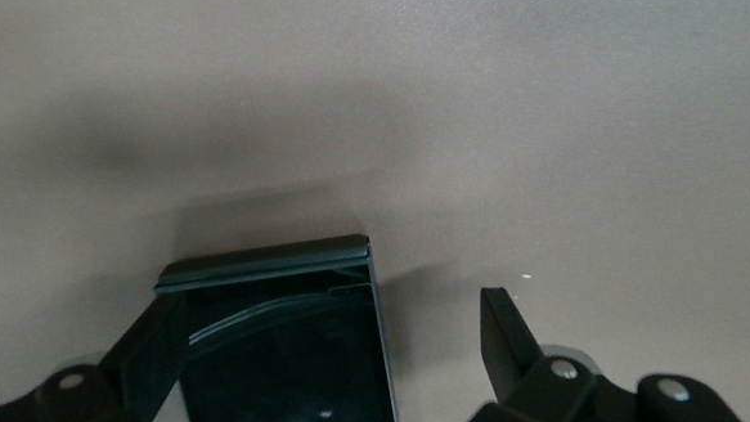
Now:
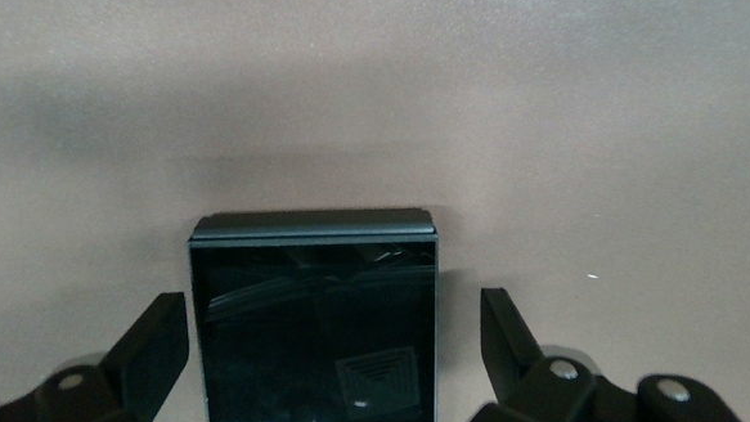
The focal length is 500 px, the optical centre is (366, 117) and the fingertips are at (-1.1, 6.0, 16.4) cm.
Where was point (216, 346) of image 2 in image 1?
[193, 377]
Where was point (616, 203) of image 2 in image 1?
[537, 208]
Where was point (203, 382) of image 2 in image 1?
[187, 409]
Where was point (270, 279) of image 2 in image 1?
[233, 314]
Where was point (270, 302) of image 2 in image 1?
[235, 334]
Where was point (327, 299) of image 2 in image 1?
[283, 325]
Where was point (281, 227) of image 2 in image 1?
[237, 265]
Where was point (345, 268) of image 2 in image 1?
[295, 295]
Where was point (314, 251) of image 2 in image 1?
[268, 283]
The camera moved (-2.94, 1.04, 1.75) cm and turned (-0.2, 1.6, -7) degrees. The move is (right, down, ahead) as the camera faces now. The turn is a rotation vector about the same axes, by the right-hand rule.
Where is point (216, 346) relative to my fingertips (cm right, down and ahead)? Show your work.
In image 1: (193, 377)
Lens distortion: small
Without the rotation = (193, 377) rotated by (0.2, -1.6, 7) degrees = (147, 354)
Disparity in x = 147 - 216 = -69 px
Pixels from centre = 147 - 366 = -219 px
Depth = (focal length * move right - pixels from centre * move ahead) / disparity = (500 * (-2.94) - (-219) * 1.75) / (-69) = (-1470 - (-383.25)) / (-69) = -1086.75 / (-69) = 15.8 cm
Right of the camera = (x - centre x) * depth / focal length = (216 - 366) * 15.8 / 500 = -4.7 cm
Down from the camera = (y - centre y) * depth / focal length = (346 - 117) * 15.8 / 500 = 7.2 cm
Offset = (right, down, depth) - fingertips = (-4.7, 7.2, 15.8) - (-1.1, 6.0, 16.4) = (-3.6, 1.2, -0.6) cm
Would closing now pinch that exact spot? maybe
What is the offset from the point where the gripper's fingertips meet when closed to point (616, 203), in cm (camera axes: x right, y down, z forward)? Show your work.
In image 1: (537, 208)
Lens distortion: small
Without the rotation = (537, 208) rotated by (0.2, -1.6, 7) degrees = (509, 225)
Disparity in x = 509 - 616 = -107 px
Pixels from centre = 509 - 366 = 143 px
Depth = (focal length * move right - pixels from centre * move ahead) / disparity = (500 * (-2.94) - 143 * 1.75) / (-107) = (-1470 - 250.25) / (-107) = -1720.25 / (-107) = 16.1 cm
Right of the camera = (x - centre x) * depth / focal length = (616 - 366) * 16.1 / 500 = 8.1 cm
Down from the camera = (y - centre y) * depth / focal length = (203 - 117) * 16.1 / 500 = 2.8 cm
Offset = (right, down, depth) - fingertips = (8.1, 2.8, 16.1) - (-1.1, 6.0, 16.4) = (9.2, -3.2, -0.3) cm
Would closing now pinch that exact spot? no
